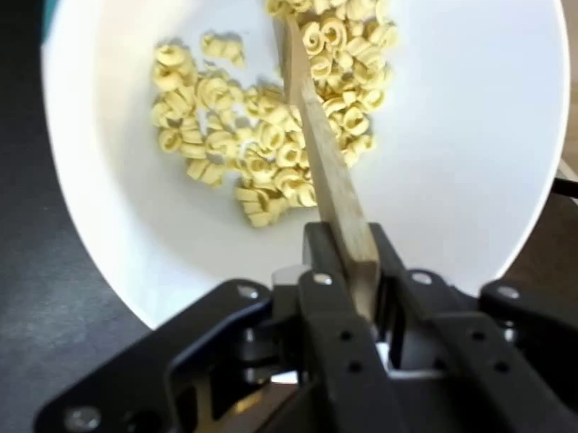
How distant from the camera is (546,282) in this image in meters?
1.745

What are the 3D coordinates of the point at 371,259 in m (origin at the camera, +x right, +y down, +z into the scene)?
(0.022, 0.012, 0.143)

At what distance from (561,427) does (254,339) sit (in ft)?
0.202

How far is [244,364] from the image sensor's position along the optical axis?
0.393ft

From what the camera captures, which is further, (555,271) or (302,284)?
(555,271)

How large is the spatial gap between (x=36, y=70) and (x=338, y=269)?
32.1 cm

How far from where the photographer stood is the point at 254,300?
0.120m

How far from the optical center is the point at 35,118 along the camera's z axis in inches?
14.69

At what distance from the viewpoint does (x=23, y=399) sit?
16.39 inches

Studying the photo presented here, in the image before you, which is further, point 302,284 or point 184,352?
point 302,284

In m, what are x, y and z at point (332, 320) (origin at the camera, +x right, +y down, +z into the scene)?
(0.008, 0.021, 0.105)

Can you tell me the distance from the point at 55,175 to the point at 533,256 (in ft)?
5.339

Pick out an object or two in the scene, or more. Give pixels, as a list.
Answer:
- bowl [462,97]
- wooden spoon [323,148]

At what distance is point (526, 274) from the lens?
67.27 inches

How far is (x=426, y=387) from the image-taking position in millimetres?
98

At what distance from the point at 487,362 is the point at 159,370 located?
0.058m

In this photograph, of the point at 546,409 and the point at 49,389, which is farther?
the point at 49,389

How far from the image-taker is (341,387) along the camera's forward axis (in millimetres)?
86
